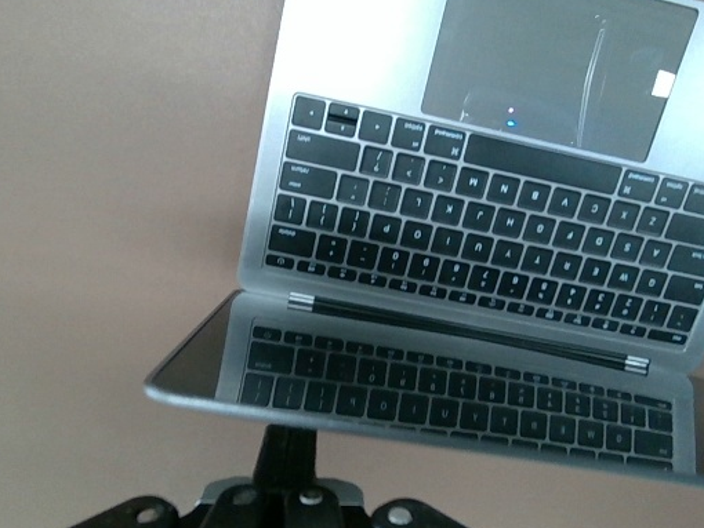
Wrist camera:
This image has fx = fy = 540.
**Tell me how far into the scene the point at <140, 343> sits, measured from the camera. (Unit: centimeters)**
Around 33.0 centimeters

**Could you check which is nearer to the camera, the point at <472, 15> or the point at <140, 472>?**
The point at <472, 15>

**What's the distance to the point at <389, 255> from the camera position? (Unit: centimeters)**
Around 31.9 centimeters

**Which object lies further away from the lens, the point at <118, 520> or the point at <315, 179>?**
The point at <315, 179>

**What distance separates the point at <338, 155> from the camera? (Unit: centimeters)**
Around 30.0 centimeters

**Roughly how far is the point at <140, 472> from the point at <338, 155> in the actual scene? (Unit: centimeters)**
Around 25.0 centimeters

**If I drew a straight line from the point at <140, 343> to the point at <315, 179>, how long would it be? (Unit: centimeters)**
Around 15.2 centimeters

